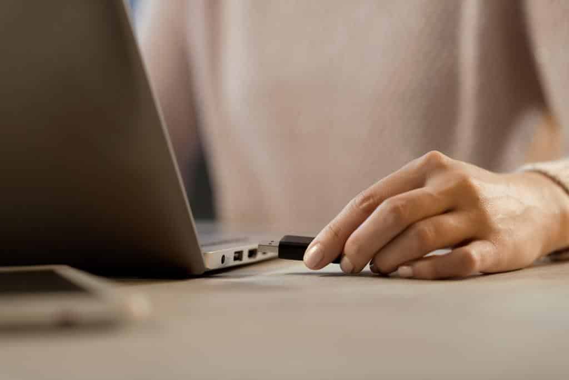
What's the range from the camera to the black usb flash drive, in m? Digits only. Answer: 0.490
